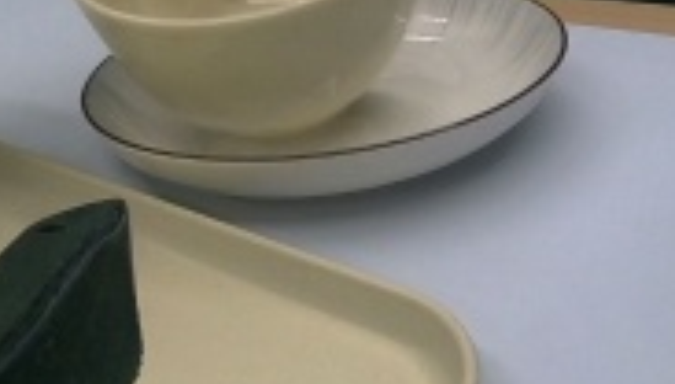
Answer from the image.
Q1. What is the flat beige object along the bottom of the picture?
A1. A tray

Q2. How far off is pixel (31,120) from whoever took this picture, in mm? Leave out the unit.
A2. 358

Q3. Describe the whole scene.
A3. A cream bowl sits on a white plate with a dark rim, on a pale blue surface. In front of them is a beige tray with rounded corners, and a dark green, fabric-like object is at the lower left.

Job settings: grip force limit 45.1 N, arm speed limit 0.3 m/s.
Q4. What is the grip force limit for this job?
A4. 45.1 N

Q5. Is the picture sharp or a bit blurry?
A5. A bit blurry

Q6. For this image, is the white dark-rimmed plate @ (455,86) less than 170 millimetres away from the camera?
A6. no

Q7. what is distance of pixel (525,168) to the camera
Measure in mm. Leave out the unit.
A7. 268

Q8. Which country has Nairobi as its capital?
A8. Kenya

